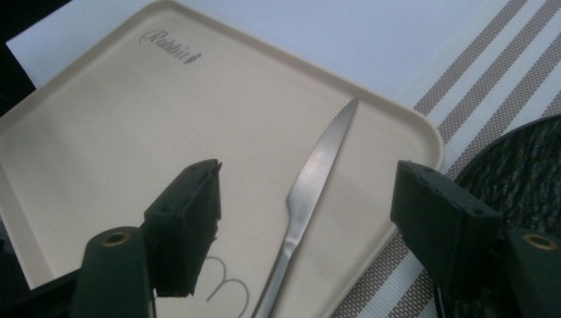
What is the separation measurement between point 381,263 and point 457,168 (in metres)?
0.080

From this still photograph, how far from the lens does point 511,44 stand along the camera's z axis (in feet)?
0.732

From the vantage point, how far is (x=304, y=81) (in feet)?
0.810

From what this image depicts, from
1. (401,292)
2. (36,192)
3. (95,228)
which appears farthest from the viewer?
(36,192)

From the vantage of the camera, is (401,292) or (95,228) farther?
(95,228)

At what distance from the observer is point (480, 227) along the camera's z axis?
67 millimetres

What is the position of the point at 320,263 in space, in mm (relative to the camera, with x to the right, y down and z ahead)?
(25, 63, 175)

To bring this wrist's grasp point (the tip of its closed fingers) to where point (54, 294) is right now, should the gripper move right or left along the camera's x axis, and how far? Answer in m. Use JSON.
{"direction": "left", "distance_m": 0.056}

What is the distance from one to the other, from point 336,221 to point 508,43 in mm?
198

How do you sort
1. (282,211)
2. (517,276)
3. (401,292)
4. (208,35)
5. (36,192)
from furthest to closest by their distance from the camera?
(208,35)
(36,192)
(282,211)
(401,292)
(517,276)

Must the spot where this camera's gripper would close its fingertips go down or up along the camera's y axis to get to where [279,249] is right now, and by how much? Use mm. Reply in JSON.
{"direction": "down", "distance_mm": 51}

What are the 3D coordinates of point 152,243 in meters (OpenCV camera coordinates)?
(-0.030, 0.020, 0.068)

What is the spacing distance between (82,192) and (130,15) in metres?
0.253

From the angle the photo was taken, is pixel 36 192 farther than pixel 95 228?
Yes

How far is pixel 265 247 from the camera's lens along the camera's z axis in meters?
0.187

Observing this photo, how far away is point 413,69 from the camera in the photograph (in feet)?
0.766

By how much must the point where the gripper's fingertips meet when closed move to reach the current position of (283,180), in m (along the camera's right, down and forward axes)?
(-0.006, 0.009, 0.094)

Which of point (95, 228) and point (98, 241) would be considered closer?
point (98, 241)

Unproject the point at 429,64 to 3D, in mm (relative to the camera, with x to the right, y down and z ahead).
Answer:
(121, -77, 232)

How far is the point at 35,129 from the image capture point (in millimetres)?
301

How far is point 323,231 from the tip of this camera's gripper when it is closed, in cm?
8.3

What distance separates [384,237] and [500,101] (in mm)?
132

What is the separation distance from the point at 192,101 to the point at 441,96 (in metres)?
0.209

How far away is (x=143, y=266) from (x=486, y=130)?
0.220 meters

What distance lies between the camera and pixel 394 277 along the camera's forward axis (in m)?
0.163

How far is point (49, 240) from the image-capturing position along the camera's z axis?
0.230 m

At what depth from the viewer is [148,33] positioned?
1.104ft
